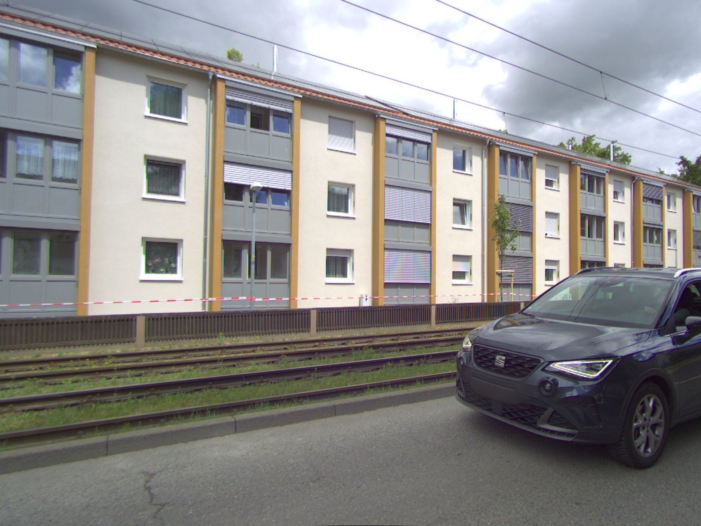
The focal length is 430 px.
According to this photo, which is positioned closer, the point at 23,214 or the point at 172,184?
the point at 23,214

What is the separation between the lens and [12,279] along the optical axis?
12.7 m

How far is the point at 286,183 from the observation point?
16.4 metres

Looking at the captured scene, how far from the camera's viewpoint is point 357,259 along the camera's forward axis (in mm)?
18352

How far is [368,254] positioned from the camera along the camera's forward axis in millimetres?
18672

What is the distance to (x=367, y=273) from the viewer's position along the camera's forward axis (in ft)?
61.0

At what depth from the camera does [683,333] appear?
3585 millimetres

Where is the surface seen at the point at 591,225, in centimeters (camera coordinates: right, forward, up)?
(1471, 2571, 217)

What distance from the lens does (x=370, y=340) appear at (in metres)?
10.6

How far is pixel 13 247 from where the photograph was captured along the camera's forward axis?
42.1 ft

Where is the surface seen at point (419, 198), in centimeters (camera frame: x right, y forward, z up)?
(311, 1945, 279)

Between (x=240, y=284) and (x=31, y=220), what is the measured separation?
6.21 meters

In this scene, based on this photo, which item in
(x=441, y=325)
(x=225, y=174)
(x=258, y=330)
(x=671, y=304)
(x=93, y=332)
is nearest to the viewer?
(x=671, y=304)

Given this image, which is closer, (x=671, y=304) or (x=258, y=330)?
(x=671, y=304)

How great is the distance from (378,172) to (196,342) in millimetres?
11274

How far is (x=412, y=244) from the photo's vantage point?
19.0 m

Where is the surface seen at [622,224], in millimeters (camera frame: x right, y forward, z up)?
(18099, 27927, 2467)

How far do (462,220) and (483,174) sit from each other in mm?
2612

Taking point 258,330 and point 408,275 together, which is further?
point 408,275

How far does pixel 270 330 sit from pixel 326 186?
885 centimetres

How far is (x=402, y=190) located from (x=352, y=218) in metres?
2.71

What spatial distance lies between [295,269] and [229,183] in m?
4.14

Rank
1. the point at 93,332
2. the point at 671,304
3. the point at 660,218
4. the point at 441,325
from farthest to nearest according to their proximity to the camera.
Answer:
1. the point at 660,218
2. the point at 441,325
3. the point at 93,332
4. the point at 671,304
